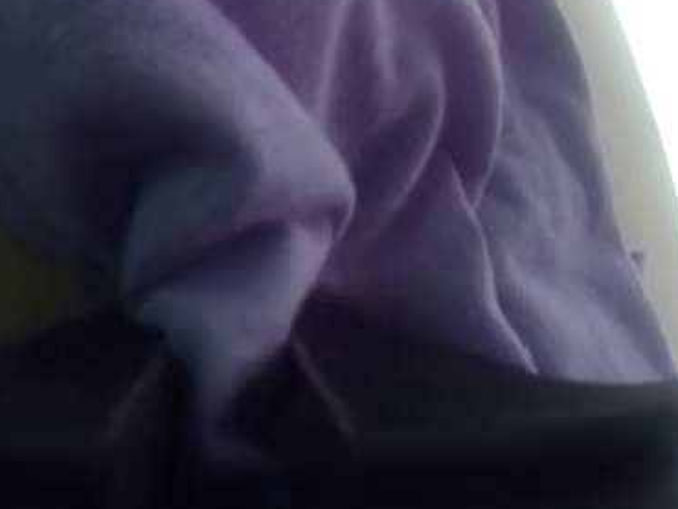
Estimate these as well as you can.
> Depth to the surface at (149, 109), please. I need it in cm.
Its depth is about 7.3 centimeters.
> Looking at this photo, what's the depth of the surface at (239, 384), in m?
That's 0.078 meters.
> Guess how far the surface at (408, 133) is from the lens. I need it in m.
Close to 0.110 meters.
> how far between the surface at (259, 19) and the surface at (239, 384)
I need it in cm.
5.0 centimeters or so.
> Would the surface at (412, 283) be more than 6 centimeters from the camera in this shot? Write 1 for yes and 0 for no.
1
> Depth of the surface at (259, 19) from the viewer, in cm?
I'd say 8.3 centimeters.
